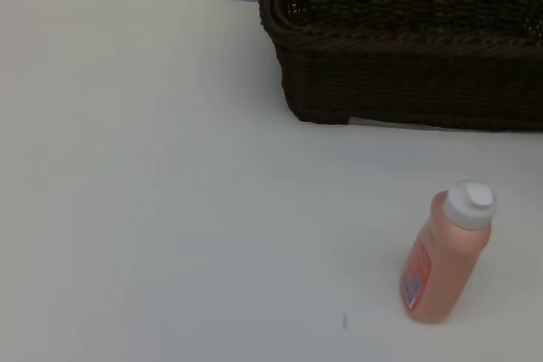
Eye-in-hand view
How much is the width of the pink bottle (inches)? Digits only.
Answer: 1.5
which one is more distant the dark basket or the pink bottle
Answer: dark basket
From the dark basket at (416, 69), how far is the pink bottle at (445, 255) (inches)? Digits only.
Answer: 7.1
